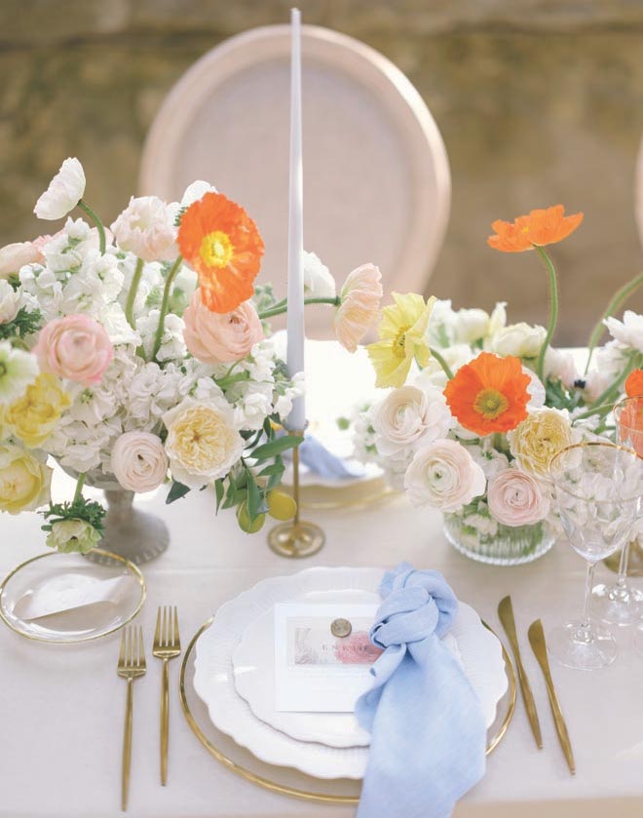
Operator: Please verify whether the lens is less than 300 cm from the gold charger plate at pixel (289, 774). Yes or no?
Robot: yes
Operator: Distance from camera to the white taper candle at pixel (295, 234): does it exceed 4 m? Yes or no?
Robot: no
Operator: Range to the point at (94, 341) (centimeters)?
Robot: roughly 135.9 cm
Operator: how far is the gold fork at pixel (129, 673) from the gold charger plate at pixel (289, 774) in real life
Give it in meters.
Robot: roughly 0.199 m
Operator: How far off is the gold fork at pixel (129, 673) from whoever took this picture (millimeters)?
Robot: roughly 1473 mm
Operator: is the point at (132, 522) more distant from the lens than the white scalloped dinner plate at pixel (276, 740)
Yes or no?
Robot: yes
